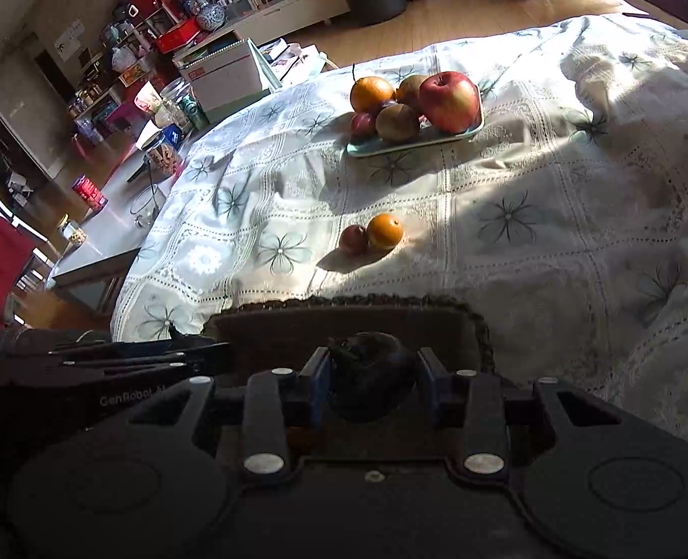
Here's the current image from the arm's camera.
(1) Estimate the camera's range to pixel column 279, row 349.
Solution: About 32.2 cm from the camera.
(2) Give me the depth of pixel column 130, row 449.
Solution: It's roughly 5.7 cm from the lens.
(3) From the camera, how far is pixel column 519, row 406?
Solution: 8.0 cm from the camera.
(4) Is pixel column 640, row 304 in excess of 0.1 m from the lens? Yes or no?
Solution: yes
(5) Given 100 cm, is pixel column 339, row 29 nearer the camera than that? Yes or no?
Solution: no
